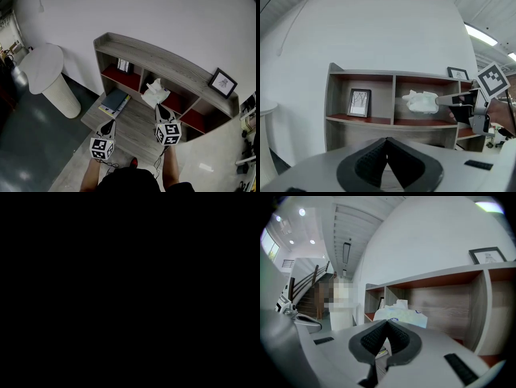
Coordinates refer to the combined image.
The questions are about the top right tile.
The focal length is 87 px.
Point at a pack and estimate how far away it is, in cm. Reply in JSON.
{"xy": [420, 100], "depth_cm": 26.2}
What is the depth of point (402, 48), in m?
0.493
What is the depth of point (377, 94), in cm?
48.0
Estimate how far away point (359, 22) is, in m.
0.539
